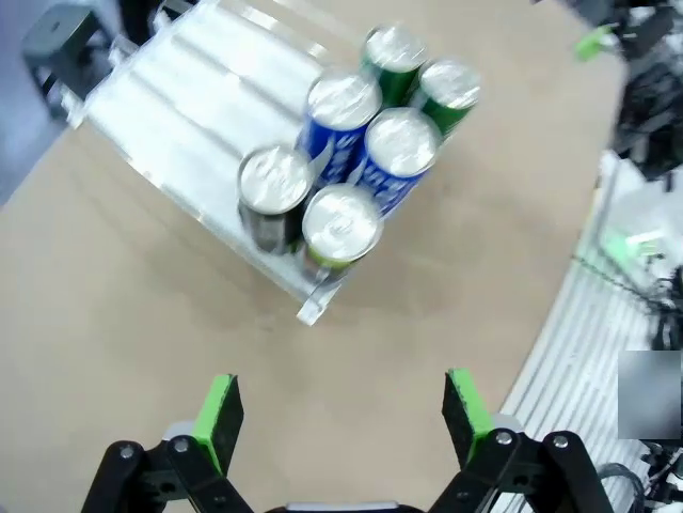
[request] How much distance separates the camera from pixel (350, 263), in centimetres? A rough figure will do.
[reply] 26 cm
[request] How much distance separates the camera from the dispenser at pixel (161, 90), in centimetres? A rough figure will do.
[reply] 38 cm
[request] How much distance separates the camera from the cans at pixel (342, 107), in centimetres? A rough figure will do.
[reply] 25 cm
